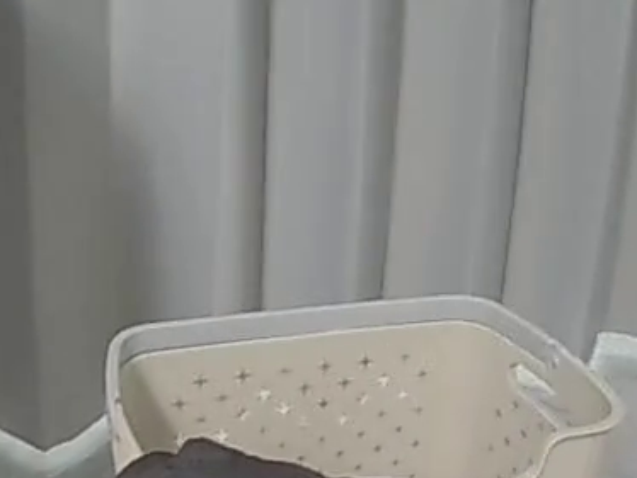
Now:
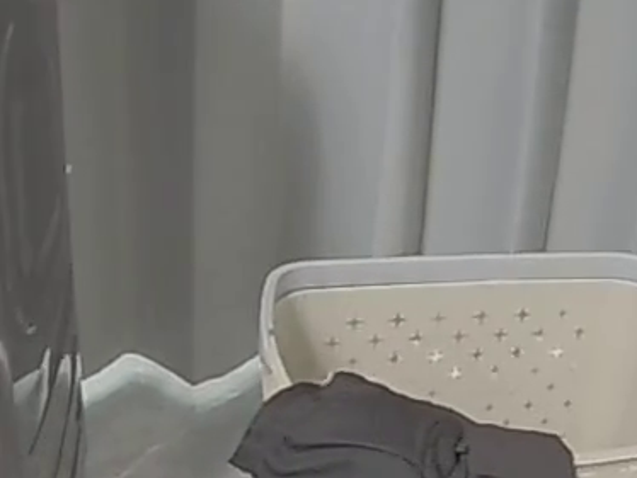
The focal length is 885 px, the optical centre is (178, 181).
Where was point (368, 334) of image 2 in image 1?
[215, 391]
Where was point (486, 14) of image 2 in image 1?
[312, 64]
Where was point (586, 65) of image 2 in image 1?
[412, 109]
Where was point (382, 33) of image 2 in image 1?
[211, 87]
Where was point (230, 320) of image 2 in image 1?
[75, 383]
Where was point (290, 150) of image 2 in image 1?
[125, 207]
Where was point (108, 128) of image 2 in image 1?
out of view
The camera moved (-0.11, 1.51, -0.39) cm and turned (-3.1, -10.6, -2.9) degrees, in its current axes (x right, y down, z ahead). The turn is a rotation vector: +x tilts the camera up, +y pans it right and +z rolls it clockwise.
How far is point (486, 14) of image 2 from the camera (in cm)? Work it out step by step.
Same point in image 1: (312, 64)
Lens distortion: too large to triangulate
Depth ≈ 107.7 cm
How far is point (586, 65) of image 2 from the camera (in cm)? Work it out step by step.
Same point in image 1: (412, 109)
Lens distortion: too large to triangulate
Depth ≈ 111.2 cm
